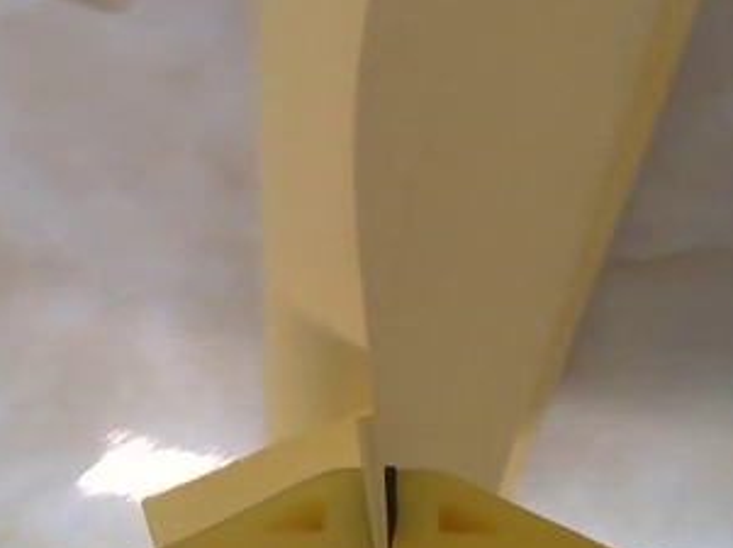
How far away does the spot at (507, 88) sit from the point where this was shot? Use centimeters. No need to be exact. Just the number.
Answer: 13
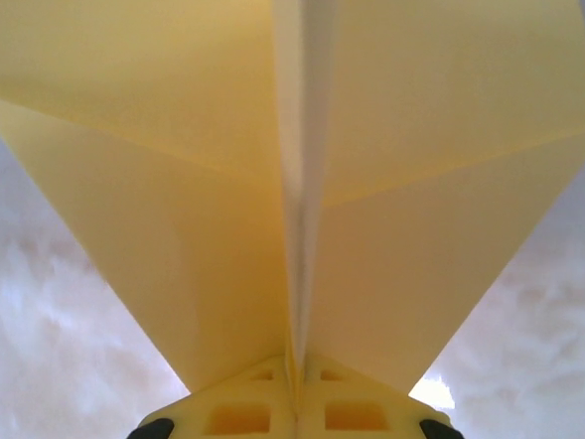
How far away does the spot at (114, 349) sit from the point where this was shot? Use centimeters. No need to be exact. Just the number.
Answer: 17
